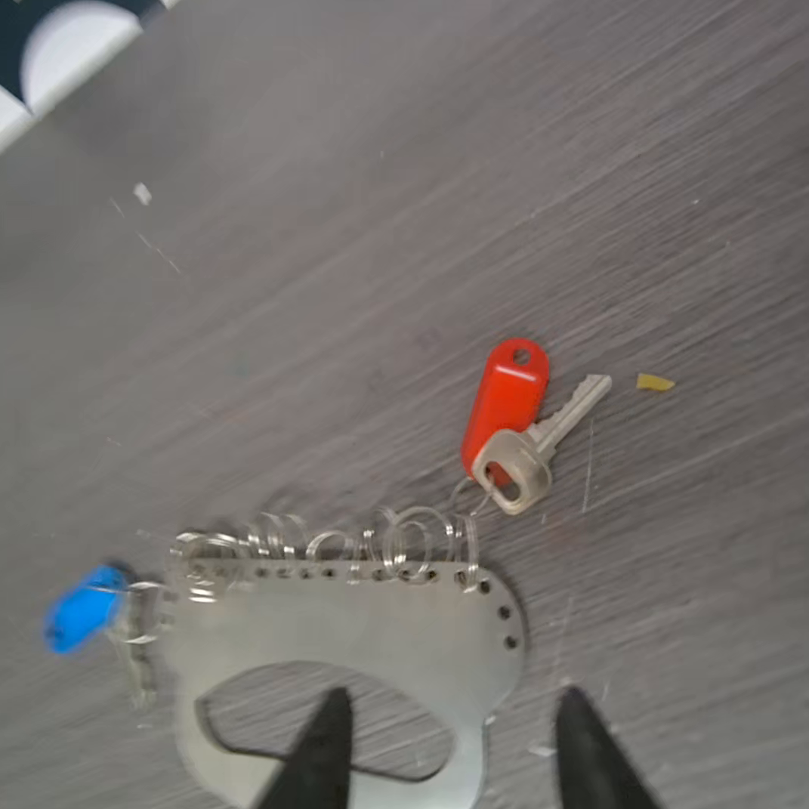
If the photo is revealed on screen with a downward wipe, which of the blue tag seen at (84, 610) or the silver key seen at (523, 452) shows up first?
the silver key
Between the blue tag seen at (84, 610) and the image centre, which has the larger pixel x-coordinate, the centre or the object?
the centre
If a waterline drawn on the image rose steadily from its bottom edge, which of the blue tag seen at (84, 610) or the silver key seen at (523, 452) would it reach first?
the blue tag
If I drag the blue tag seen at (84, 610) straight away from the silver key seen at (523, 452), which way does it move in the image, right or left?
left
